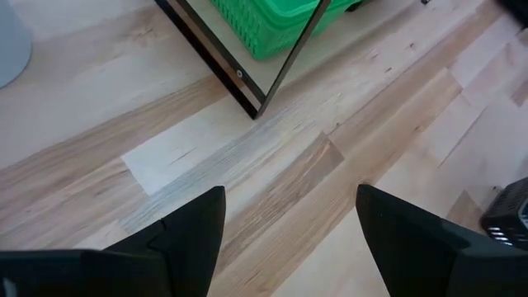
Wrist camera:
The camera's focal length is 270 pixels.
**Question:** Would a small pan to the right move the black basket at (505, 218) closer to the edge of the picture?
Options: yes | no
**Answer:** no

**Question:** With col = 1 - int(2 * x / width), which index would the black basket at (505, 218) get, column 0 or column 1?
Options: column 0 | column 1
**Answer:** column 0

